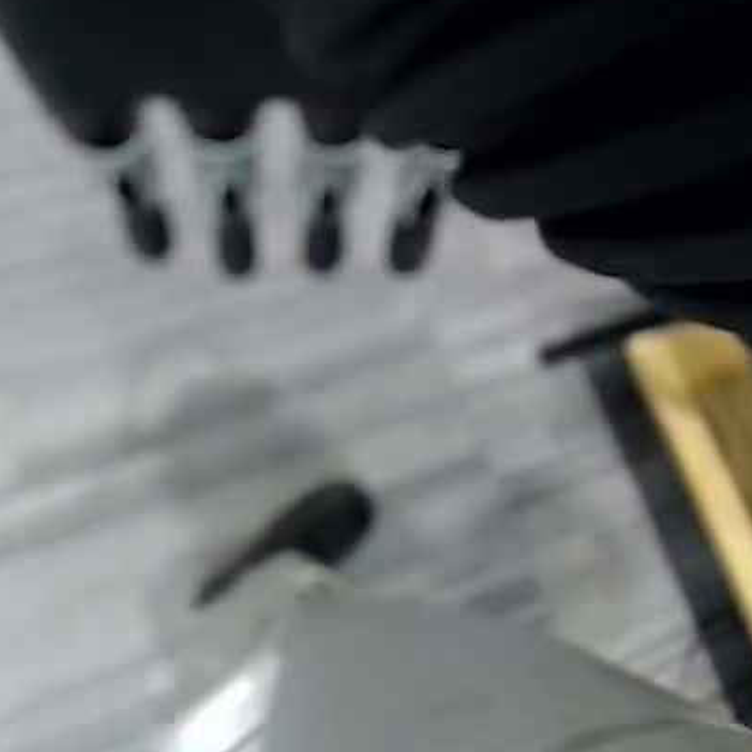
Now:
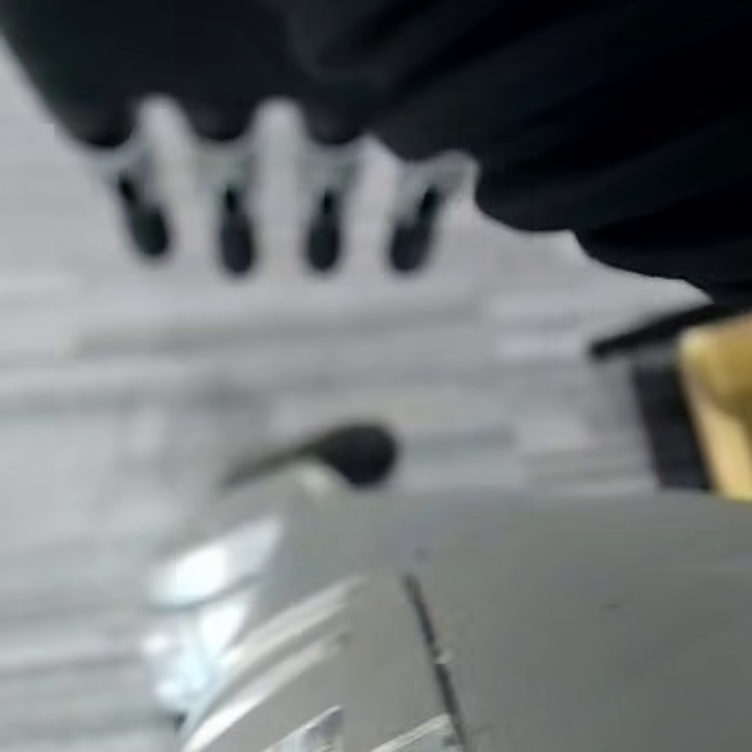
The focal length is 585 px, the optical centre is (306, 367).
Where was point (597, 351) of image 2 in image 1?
[546, 357]
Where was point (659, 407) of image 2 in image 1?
[617, 402]
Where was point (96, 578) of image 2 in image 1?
[87, 719]
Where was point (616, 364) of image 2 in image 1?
[566, 365]
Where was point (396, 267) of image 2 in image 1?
on the gripper
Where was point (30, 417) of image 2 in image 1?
out of view
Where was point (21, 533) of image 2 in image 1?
out of view
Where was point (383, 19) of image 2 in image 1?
on the gripper
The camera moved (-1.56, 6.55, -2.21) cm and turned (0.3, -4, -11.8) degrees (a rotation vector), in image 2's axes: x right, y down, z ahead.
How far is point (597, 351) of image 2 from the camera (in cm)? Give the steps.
Match in image 1: (546, 357)
Lens distortion: small
With the camera's turn undone = (546, 357) rotated by (-0.3, 4, 11.8) degrees = (591, 415)
Parallax in y = 415 - 351 = 64 px
Pixels from centre = 415 - 367 = 48 px
Depth = (focal length × move down - pixels from centre × move ahead) / parallax = (585 × 6.55 - 48 × (-2.21)) / 64 = (3831.75 - (-106.08)) / 64 = 3937.83 / 64 = 61.5 cm
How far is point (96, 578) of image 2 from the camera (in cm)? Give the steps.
Match in image 1: (87, 719)
Lens distortion: small
With the camera's turn undone = (87, 719) rotated by (-0.3, 4, 11.8) degrees = (66, 667)
Parallax in y = 667 - 578 = 89 px
Pixels from centre = 667 - 367 = 300 px
Depth = (focal length × move down - pixels from centre × move ahead) / parallax = (585 × 6.55 - 300 × (-2.21)) / 89 = (3831.75 - (-663)) / 89 = 4494.75 / 89 = 50.5 cm
